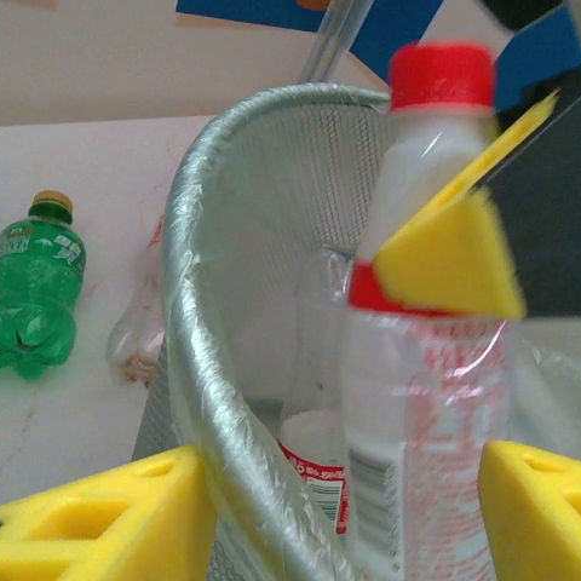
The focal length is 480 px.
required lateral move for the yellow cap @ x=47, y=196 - left
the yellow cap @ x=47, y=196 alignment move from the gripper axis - 24.8 cm to the left, 2.8 cm down
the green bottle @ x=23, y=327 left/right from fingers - 20.7 cm to the left
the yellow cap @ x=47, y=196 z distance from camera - 39.2 cm
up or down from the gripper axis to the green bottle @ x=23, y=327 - down
